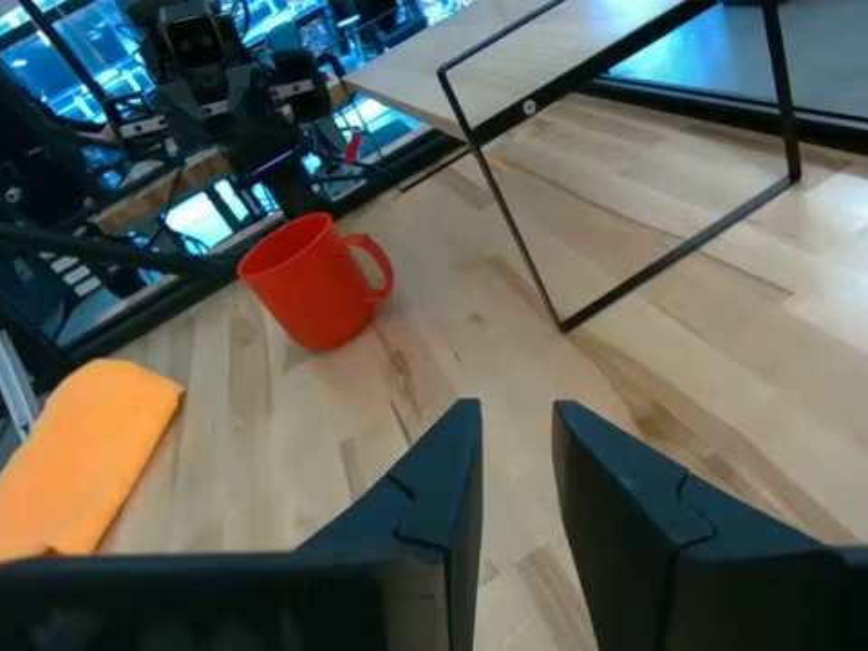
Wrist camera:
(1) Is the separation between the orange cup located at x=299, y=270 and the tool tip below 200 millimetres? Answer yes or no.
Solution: No
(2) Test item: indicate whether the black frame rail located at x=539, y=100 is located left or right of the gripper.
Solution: right
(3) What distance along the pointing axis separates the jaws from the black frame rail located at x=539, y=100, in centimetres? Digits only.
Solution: 24.4
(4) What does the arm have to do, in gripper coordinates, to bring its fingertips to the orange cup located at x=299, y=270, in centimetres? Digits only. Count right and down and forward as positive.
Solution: [-14.7, 6.6, 34.4]
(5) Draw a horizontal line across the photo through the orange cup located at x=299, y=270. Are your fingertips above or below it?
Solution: Below
